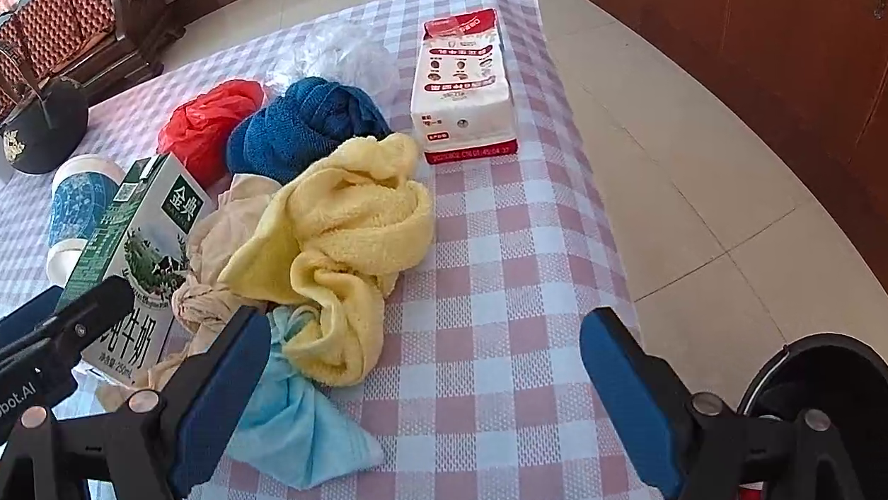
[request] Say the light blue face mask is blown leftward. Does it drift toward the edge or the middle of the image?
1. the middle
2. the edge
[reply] 2
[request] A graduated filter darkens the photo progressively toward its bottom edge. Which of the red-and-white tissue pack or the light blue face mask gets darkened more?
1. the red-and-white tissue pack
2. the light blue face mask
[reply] 2
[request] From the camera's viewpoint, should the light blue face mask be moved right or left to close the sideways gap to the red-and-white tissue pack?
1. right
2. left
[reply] 1
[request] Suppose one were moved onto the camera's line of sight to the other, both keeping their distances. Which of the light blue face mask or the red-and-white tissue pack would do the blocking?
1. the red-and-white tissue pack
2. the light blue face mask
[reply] 2
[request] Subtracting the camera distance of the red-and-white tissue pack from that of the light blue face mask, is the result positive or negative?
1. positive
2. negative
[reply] 2
